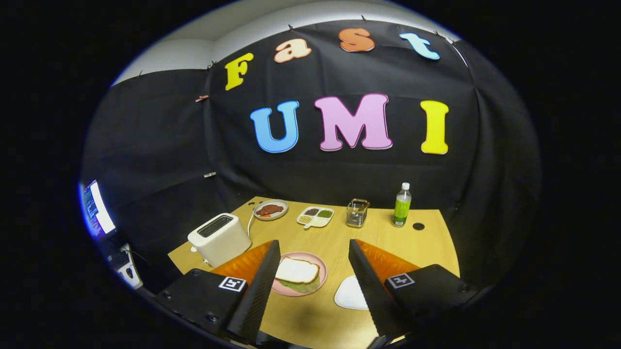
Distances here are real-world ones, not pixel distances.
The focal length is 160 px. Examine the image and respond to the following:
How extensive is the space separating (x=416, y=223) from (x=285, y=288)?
581mm

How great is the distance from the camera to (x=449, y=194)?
626 millimetres

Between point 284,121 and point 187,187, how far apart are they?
873 mm

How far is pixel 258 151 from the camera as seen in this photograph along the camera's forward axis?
0.949m

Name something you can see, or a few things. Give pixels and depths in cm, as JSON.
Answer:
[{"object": "leafy greens", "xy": [303, 286], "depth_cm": 33.5}, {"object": "pink plate", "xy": [322, 272], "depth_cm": 40.6}, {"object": "toaster", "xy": [219, 239], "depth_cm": 44.2}, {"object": "counter", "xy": [339, 232], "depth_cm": 62.3}]

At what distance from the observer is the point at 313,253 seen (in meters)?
0.525

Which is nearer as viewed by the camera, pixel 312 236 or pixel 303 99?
pixel 312 236

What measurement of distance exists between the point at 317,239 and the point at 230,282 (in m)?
0.583

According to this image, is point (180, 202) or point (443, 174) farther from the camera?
point (180, 202)

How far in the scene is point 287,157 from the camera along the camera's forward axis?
0.891 m

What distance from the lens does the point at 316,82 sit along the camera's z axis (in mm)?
649

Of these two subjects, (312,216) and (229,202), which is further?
(229,202)

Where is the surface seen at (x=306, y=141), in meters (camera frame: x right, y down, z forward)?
(-0.042, -0.237, 0.809)

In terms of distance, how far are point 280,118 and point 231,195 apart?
2.752 ft

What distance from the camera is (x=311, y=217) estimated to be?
749 millimetres

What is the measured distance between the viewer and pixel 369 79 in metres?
0.558

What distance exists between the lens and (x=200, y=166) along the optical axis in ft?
3.267

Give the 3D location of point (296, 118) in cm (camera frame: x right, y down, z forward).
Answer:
(-9.3, -37.1, 77.2)
